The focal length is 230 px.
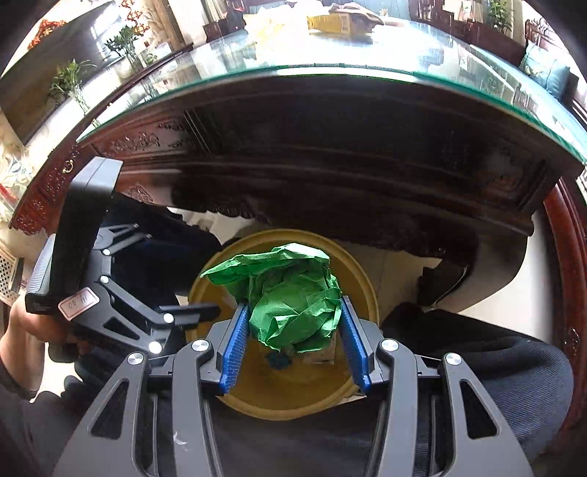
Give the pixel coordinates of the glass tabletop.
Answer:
[330,55]

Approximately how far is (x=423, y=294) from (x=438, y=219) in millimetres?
320

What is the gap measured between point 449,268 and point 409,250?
13.0 centimetres

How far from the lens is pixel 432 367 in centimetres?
6.6

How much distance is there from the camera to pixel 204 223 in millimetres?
784

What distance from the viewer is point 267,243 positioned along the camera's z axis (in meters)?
0.38

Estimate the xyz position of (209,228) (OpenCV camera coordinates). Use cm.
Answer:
(-29.7, -6.8, 76.8)

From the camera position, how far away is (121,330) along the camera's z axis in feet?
0.37

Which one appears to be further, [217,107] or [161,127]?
[161,127]

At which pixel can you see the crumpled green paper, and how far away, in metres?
(289,300), 0.110 metres

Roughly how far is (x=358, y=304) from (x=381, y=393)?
27.6 centimetres

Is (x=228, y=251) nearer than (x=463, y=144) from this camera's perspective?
No

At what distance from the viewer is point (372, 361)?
7.1cm

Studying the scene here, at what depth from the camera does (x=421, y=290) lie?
510 millimetres

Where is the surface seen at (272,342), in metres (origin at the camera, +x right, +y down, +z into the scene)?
(-0.010, 0.046, 0.103)

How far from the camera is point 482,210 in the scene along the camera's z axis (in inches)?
8.16

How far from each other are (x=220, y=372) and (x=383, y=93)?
21.6 centimetres

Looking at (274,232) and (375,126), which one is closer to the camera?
(375,126)

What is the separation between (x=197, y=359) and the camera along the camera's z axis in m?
0.07
